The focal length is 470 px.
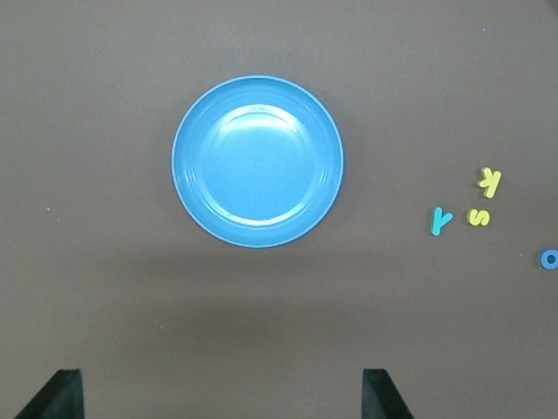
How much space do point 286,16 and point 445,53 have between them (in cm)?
19.2

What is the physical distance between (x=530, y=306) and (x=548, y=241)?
85 mm

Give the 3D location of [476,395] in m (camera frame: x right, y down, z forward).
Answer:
(0.254, 0.239, 0.625)

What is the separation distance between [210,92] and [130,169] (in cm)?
13.5

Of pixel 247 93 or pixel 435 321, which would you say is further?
pixel 435 321

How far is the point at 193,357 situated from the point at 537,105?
52.2cm

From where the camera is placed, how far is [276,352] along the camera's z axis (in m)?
0.602

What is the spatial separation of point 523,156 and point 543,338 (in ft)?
0.770

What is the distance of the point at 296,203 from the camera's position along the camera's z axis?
1.862 ft

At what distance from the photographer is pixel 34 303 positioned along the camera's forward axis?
0.577m

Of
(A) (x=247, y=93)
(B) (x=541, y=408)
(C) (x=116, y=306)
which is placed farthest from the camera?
(B) (x=541, y=408)

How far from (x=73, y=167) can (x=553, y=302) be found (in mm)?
619

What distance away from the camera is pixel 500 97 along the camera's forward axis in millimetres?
573

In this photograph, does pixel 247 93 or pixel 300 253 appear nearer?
pixel 247 93

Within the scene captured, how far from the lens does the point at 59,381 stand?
0.449 feet

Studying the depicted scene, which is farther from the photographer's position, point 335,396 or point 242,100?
point 335,396

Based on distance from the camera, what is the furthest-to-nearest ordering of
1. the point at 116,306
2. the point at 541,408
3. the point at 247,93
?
the point at 541,408
the point at 116,306
the point at 247,93

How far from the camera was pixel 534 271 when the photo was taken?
0.606 metres

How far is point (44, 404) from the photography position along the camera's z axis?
0.124 meters

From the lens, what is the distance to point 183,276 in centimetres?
58.2

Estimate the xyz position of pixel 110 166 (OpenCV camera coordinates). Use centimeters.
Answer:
(-20.3, -5.2, 55.8)

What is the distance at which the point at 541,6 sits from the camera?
56.0cm

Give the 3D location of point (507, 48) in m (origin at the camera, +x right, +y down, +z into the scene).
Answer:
(0.268, -0.190, 0.565)
